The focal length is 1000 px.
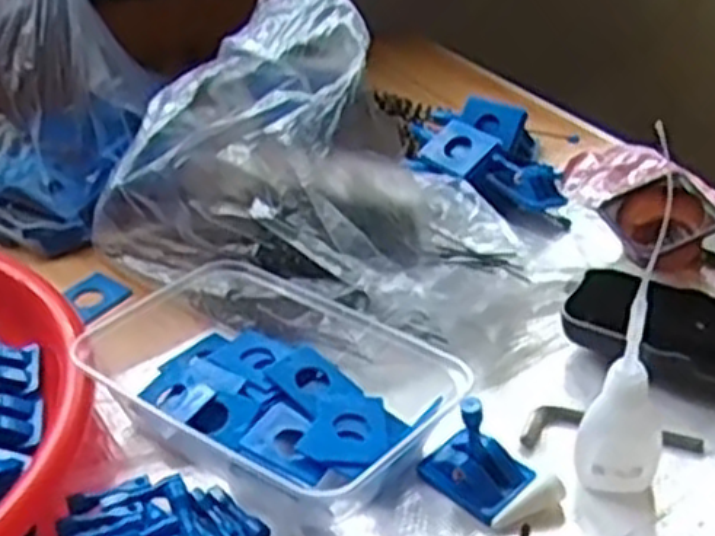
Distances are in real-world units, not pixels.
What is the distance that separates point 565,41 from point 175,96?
31.60 inches

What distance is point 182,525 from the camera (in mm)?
417

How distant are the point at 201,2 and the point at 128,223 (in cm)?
36.2

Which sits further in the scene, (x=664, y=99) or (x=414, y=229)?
(x=664, y=99)

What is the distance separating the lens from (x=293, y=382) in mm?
485

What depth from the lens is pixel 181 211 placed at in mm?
545

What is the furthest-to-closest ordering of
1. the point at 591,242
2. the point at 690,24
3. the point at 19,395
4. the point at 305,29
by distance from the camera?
the point at 690,24
the point at 591,242
the point at 305,29
the point at 19,395

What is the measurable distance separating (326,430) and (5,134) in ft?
1.017

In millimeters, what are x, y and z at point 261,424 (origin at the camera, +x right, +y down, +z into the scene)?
(-45, 73, 460)

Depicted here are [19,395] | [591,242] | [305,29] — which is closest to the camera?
[19,395]

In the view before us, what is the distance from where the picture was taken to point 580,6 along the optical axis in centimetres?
122.5

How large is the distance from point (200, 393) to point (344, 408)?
69 millimetres

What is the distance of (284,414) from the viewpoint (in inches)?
18.27

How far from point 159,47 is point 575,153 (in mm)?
399

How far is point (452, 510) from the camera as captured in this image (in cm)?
43.4

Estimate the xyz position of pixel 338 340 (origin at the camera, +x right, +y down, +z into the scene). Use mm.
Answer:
(-10, 37, 515)

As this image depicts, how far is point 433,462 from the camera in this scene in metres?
0.452

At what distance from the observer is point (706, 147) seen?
129.2 centimetres

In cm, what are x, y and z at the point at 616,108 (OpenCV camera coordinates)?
(33.2, -20.4, 129.9)

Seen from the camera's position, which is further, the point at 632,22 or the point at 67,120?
the point at 632,22

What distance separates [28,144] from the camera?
61.5 cm

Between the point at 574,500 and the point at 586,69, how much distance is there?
924 millimetres

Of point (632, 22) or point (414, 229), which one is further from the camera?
point (632, 22)
